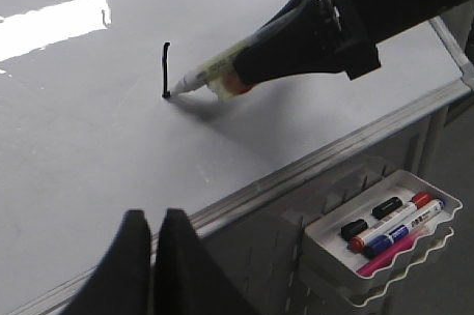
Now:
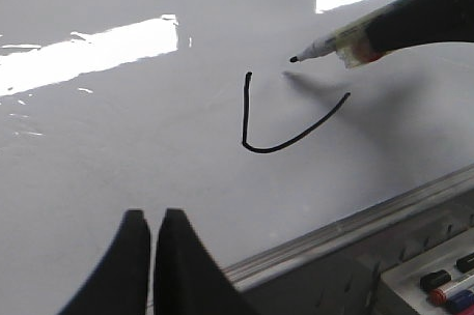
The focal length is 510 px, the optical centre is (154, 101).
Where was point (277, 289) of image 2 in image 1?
hidden
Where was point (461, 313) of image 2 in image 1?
[377, 257]
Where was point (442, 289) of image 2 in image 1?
[360, 236]
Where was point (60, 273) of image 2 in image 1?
out of view
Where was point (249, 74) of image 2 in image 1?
[167, 44]
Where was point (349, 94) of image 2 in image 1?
hidden
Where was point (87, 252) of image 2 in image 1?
[8, 234]
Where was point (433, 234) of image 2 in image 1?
[350, 187]
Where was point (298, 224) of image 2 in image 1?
[219, 187]
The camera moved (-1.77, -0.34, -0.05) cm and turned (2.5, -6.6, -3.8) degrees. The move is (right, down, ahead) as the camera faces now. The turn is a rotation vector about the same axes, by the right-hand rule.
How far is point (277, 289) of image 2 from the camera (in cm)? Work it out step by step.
Match in image 1: hidden, so can't triangulate
Depth ≈ 37.8 cm
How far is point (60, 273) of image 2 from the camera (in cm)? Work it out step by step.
Match in image 1: out of view, so can't triangulate
Depth ≈ 32.8 cm
